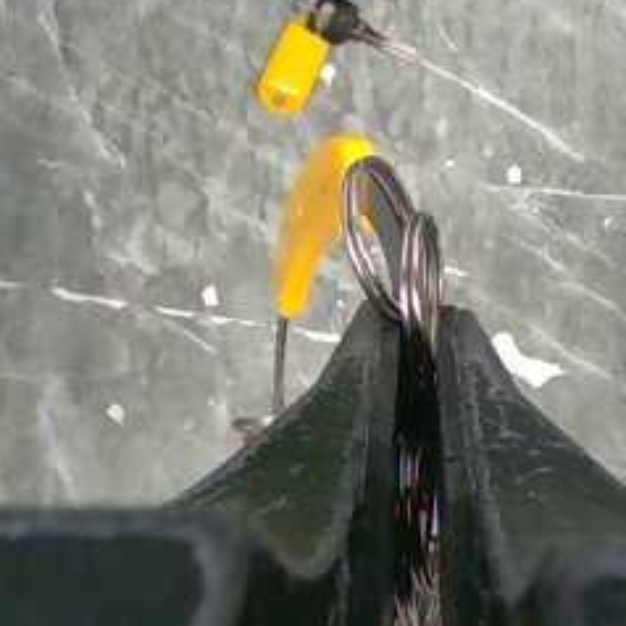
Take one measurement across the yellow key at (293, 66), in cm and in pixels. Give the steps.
Physical size ≈ 4.0 cm
Edge pixels: (274, 112), (310, 30)
Size in pixels = √((310 - 274)² + (112 - 30)²) = 90 px
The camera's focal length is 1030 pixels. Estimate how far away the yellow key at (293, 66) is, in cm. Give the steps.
Distance from the camera = focal length × physical size / size in pixels = 1030 × 4.0 / 90 = 45.8 cm
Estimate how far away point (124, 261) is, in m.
0.429
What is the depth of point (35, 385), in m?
0.411
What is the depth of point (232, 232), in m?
0.438
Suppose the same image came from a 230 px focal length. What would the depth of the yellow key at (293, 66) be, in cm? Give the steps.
Distance from the camera = focal length × physical size / size in pixels = 230 × 4.0 / 90 = 10.2 cm
